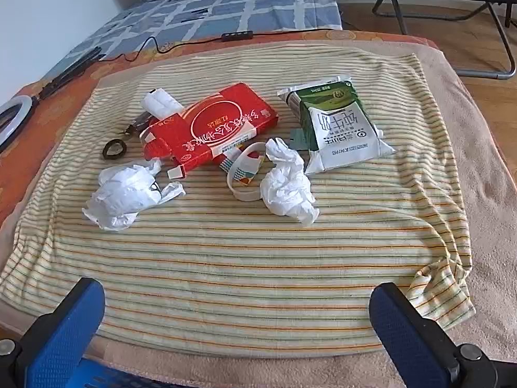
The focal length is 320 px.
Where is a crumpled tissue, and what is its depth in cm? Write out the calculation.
Position in the image: (287, 185)
Endpoints: (270, 139), (294, 219)
Span in the image = sqrt((294 - 270)**2 + (219 - 139)**2) = 84 px
Real span ~ 7.8 cm
Distance = focal length * real span / span in the image = 320 * 7.8 / 84 = 29.7 cm
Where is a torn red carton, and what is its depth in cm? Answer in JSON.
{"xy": [214, 130], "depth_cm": 34.7}
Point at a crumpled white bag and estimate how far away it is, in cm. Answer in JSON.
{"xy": [125, 198], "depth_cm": 28.4}
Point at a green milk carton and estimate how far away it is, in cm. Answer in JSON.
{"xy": [334, 128], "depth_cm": 31.6}
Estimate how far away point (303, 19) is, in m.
0.695
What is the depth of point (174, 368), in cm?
22.7
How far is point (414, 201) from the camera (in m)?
0.273
